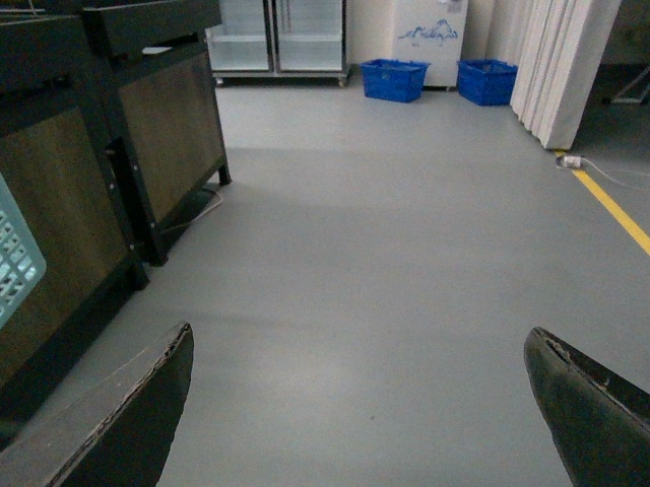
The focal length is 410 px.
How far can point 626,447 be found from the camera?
70mm

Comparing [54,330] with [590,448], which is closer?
[590,448]

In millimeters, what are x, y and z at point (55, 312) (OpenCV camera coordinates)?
(-560, 135, 832)

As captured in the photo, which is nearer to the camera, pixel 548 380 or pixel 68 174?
pixel 548 380

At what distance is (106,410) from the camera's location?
6.8 centimetres

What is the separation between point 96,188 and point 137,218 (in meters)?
0.189

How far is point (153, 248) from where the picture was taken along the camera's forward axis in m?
1.181

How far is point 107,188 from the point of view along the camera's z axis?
0.963 m

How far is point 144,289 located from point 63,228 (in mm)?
355

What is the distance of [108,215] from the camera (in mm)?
972

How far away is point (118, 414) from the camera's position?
0.224 feet

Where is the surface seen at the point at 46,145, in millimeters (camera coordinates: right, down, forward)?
(-553, -204, 793)

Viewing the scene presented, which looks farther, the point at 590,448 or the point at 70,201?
the point at 70,201

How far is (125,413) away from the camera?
0.070 meters

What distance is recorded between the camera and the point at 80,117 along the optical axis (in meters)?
0.865

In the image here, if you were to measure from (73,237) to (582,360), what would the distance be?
98.9 cm

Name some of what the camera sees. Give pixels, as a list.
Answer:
- dark cabinet [163, 133]
- basket [13, 265]
- pale curtain [558, 62]
